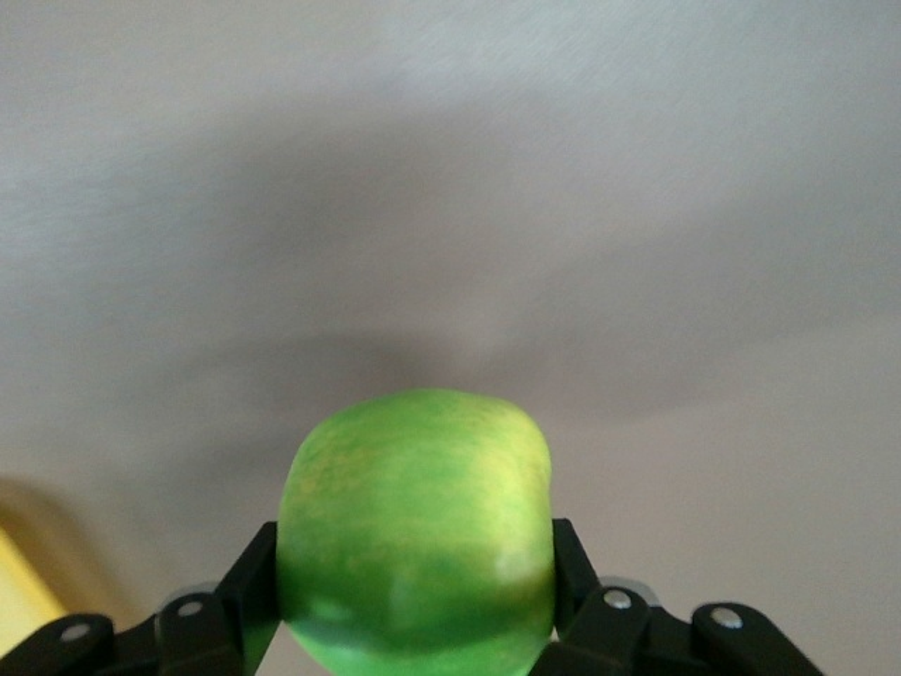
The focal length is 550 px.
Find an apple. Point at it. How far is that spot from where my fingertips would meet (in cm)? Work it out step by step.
Where the fingertips would meet: at (418, 538), depth ≈ 16.4 cm
Apple: at (414, 549), depth ≈ 11.4 cm
Ahead = object depth - fingertip depth = 11.4 - 16.4 = -5.0 cm
Right of the fingertips ≈ 0.3 cm
Down from the fingertips ≈ -1.6 cm
Total distance = √(ahead² + right² + down²) = √((-5.0)² + 0.3² + (-1.6)²) = 5.3 cm
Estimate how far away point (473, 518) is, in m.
0.118
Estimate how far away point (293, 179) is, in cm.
22.0
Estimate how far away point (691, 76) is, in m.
0.203
